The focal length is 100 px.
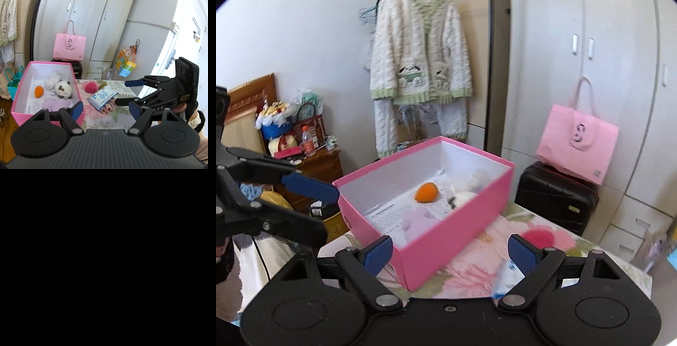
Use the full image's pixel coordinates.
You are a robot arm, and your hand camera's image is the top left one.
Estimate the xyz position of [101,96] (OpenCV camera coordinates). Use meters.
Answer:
(-0.016, 0.070, 0.426)

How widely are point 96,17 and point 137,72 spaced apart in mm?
748

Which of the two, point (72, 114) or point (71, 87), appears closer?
point (72, 114)

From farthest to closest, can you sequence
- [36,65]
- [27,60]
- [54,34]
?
1. [27,60]
2. [54,34]
3. [36,65]

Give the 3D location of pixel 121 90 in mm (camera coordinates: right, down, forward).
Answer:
(98, 62, 583)

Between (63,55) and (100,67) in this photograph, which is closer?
(63,55)

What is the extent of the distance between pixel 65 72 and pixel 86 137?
17.17 inches

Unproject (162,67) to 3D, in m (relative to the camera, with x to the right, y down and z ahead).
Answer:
(0.554, -0.123, 0.807)

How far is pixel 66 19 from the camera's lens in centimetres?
78.8

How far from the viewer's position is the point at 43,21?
0.68 meters

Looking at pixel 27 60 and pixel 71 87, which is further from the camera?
pixel 27 60

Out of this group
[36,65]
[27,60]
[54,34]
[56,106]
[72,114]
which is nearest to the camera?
[72,114]

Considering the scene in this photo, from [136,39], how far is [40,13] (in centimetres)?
106.8

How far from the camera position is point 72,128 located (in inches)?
2.46

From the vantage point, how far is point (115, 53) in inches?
51.92

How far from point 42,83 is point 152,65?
845mm

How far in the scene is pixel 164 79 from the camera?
0.21m

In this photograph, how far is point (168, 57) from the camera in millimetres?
755

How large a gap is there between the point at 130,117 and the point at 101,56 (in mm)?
979

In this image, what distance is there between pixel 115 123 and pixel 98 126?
2.97 inches

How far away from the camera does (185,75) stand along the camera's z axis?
0.14m

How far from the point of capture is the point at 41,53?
0.86 metres

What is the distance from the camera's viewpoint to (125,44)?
45.24 inches
